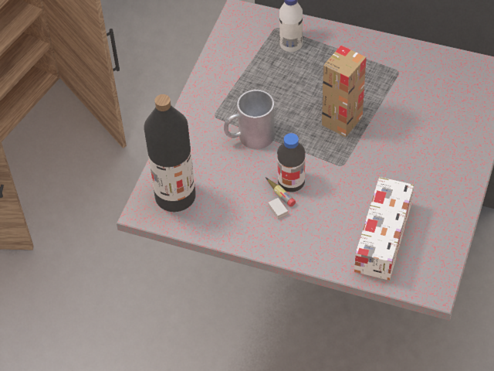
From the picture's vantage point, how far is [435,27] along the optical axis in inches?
121.74

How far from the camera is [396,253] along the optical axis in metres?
2.461

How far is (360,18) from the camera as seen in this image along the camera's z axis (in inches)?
124.34

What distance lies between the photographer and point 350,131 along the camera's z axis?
267.7 cm

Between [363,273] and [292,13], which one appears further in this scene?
[292,13]

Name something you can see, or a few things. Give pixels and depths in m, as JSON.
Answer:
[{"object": "mug", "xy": [254, 120], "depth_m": 2.582}]

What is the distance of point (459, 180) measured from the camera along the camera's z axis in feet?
8.509

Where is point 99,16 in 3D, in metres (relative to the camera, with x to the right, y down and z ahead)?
(-0.402, -0.462, 3.314)

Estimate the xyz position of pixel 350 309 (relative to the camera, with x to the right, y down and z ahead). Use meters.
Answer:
(0.292, 0.348, 3.401)

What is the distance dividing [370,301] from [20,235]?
1021mm

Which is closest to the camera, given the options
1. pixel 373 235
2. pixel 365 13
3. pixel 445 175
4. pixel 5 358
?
pixel 373 235

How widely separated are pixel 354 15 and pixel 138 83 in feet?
3.321

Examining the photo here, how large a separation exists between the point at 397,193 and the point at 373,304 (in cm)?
97.1

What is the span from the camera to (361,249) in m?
2.413

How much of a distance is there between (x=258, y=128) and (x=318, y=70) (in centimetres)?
27.5

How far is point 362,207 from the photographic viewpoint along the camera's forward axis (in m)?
2.559

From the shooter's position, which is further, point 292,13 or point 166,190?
point 292,13

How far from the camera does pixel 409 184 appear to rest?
2505 millimetres
